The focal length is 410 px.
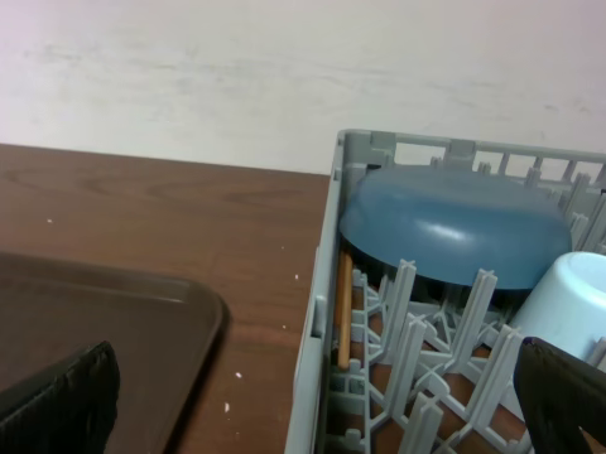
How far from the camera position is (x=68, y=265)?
1.263 feet

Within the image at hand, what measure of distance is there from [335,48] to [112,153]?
1.241 ft

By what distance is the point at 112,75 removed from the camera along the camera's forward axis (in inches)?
23.00

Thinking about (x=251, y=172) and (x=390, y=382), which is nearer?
(x=390, y=382)

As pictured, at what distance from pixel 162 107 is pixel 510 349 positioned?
54.8 cm

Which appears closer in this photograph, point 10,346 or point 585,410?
point 585,410

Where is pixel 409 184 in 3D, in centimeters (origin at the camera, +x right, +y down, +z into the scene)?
(8.9, -3.5, 34.1)

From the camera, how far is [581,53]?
0.510 meters

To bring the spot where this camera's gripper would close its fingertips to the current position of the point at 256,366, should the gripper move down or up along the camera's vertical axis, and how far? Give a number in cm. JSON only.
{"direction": "down", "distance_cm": 7.0}

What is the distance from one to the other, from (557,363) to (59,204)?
544mm

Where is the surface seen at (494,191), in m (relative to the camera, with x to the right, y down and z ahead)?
(0.162, -0.031, 0.345)

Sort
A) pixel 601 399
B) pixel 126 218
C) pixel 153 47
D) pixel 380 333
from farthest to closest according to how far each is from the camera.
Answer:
pixel 153 47, pixel 126 218, pixel 380 333, pixel 601 399

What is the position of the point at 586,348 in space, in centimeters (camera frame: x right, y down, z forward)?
(16.6, 7.1, 23.6)

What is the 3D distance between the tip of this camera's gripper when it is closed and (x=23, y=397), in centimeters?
5.5

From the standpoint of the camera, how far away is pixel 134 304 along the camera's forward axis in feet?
1.159

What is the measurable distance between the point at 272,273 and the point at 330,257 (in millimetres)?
164

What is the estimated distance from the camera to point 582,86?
1.729 feet

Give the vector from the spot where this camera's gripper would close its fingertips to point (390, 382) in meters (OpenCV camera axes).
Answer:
(0.055, 0.064, 0.163)

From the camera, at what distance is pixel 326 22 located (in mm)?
523

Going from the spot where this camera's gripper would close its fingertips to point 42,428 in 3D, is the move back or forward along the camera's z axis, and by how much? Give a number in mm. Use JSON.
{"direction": "back", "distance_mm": 24}

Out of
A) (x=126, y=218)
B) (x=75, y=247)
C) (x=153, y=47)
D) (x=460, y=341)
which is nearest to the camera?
(x=460, y=341)

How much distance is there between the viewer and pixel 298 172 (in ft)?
2.056

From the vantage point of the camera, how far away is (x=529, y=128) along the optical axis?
22.00 inches

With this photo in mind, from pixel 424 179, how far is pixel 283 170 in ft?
0.995

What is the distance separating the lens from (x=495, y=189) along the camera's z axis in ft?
1.147

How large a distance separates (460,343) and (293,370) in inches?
4.88

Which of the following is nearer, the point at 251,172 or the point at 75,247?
the point at 75,247
